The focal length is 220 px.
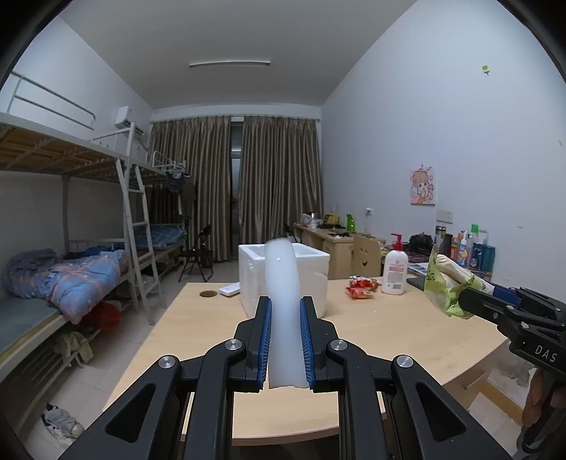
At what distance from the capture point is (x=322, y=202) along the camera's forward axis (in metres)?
3.835

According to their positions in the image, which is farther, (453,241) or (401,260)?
(453,241)

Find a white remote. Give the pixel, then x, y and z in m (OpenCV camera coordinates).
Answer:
(230, 290), at (-0.159, 0.130, 0.619)

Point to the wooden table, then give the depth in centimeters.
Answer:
(389, 340), 38.9 centimeters

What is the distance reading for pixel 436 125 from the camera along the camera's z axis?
113.4 cm

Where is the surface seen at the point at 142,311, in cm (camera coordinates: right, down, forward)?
(-139.1, 63.9, 174.2)

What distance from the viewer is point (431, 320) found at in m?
0.443

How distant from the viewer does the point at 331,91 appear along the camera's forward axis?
296.8cm

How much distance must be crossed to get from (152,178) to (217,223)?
1432 millimetres

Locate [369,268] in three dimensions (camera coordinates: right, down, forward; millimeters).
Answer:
(512, 135, 1243)

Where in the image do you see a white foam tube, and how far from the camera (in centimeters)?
(283, 283), 13.3 centimeters

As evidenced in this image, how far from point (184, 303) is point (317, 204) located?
3.512 m

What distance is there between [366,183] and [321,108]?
236.1 cm

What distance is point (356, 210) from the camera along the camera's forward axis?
2582 mm

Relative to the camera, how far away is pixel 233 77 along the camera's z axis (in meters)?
2.553

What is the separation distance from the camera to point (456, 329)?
37.8cm

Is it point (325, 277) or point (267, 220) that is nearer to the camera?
point (325, 277)

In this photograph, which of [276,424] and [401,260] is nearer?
[276,424]

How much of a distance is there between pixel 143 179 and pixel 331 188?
2.939m

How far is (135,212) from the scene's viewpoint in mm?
3149
